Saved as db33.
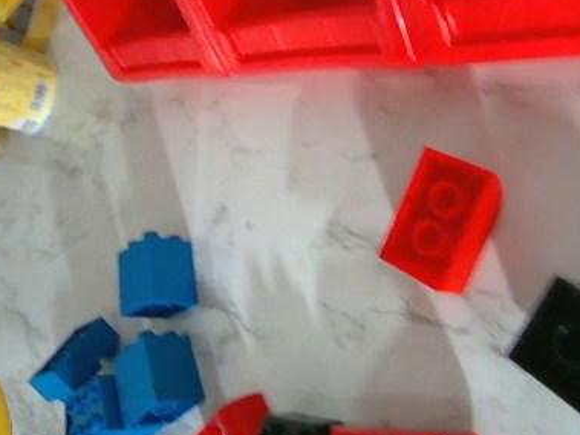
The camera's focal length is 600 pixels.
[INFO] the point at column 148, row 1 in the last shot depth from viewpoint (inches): 15.5
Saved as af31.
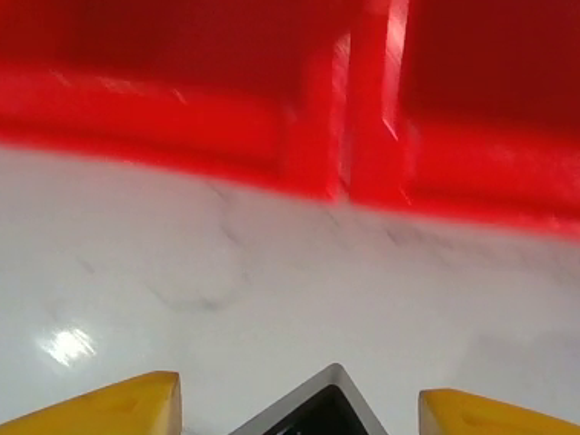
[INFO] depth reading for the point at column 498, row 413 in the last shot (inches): 3.1
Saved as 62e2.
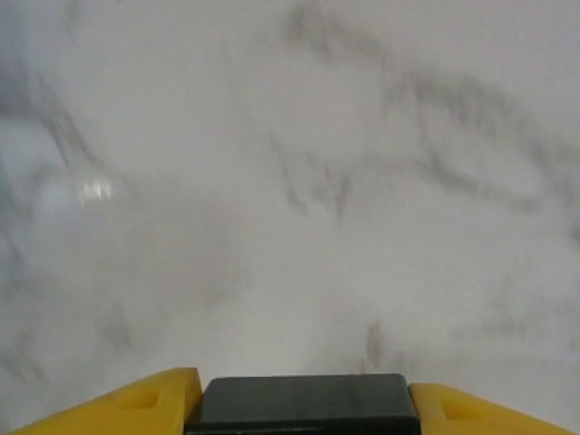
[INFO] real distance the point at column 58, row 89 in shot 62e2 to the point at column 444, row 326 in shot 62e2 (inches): 5.2
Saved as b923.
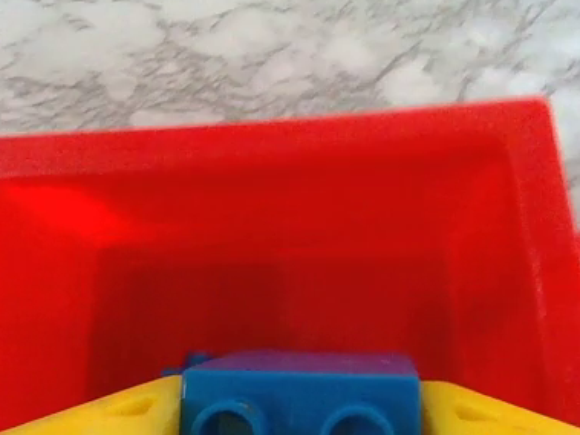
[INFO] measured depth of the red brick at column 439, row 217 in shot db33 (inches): 8.9
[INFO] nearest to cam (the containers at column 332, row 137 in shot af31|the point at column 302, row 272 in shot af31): containers at column 332, row 137 in shot af31
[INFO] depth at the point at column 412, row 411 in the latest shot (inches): 3.1
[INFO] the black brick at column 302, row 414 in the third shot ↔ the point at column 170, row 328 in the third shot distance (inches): 4.0
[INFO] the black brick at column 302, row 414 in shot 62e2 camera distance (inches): 3.0
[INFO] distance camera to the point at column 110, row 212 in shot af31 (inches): 7.8
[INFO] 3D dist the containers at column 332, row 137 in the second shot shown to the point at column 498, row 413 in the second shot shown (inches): 3.0
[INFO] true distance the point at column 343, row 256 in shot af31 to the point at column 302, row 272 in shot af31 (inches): 0.5
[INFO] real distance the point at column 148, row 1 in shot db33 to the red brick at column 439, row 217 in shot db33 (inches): 10.5
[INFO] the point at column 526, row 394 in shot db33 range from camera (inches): 8.5
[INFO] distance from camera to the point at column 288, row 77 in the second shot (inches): 7.6
